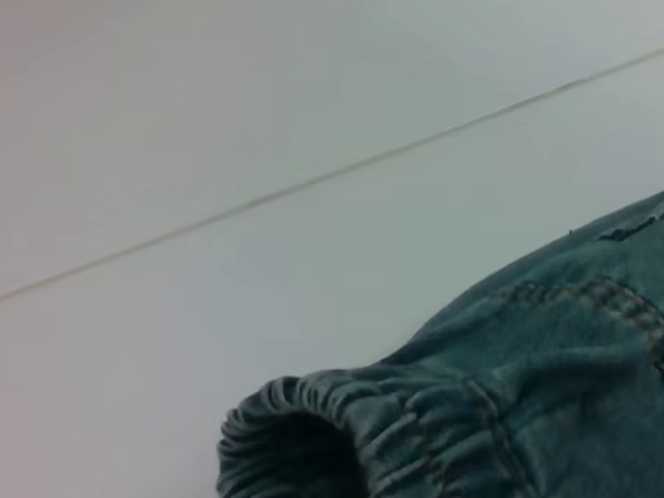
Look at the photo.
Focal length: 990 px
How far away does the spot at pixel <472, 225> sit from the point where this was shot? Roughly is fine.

around 41 cm

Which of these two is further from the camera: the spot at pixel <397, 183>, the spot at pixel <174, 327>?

the spot at pixel <397, 183>

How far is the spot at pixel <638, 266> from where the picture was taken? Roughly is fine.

around 32 cm

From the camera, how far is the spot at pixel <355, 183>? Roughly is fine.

around 44 cm

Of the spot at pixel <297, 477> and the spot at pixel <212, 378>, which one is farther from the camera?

the spot at pixel <212, 378>

